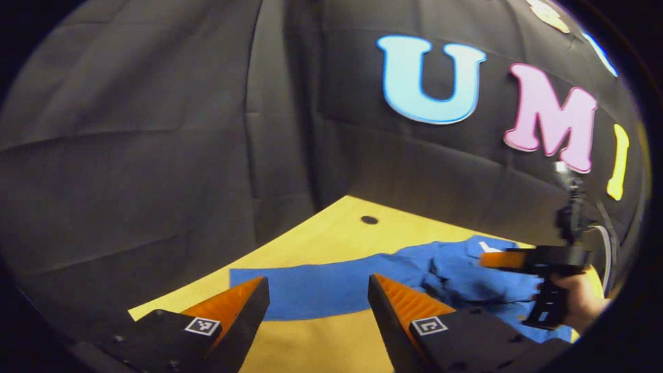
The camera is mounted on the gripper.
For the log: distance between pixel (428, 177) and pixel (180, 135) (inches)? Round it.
30 inches.
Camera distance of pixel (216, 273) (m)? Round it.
0.34 meters.
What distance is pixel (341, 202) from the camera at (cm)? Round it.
76 centimeters.
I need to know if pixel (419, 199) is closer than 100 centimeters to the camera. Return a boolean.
True
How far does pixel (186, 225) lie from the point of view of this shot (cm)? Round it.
59 centimeters.
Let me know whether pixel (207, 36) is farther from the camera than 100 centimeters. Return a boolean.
False
